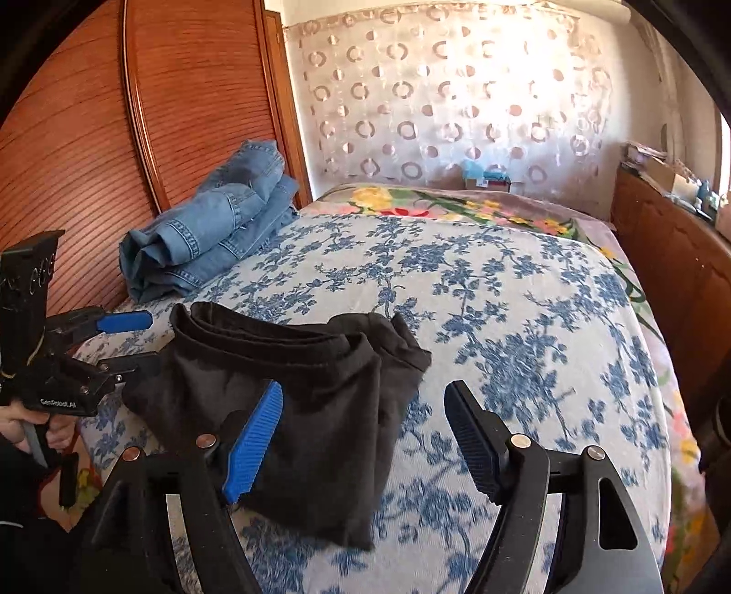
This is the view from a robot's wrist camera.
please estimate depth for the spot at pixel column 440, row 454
~0.148 m
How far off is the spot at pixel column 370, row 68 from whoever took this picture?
~1.481 m
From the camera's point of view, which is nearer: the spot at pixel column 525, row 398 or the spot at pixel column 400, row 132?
the spot at pixel column 525, row 398
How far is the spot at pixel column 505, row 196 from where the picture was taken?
~1.162 m
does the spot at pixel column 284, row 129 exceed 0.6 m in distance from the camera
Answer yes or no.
yes
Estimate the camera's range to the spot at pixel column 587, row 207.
~1.462 m
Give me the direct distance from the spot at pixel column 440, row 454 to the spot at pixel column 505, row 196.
~1.356 m
